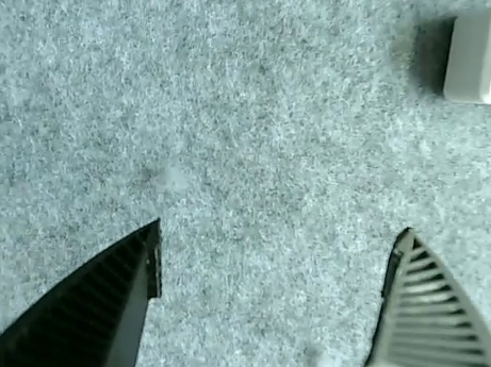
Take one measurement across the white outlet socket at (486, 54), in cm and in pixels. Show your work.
Physical span ≈ 2.9 cm
Endpoints: (486, 9), (486, 103)
Apparent span = 103 − 9 = 94 px
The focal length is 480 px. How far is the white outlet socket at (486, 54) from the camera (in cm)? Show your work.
Depth = focal length × physical span ÷ apparent span = 480 × 2.9 ÷ 94 = 14.8 cm
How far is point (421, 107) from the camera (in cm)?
16.6
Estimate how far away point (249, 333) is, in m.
0.176
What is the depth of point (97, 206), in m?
0.164
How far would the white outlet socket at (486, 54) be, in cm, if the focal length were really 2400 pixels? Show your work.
Depth = focal length × physical span ÷ apparent span = 2400 × 2.9 ÷ 94 = 74.0 cm
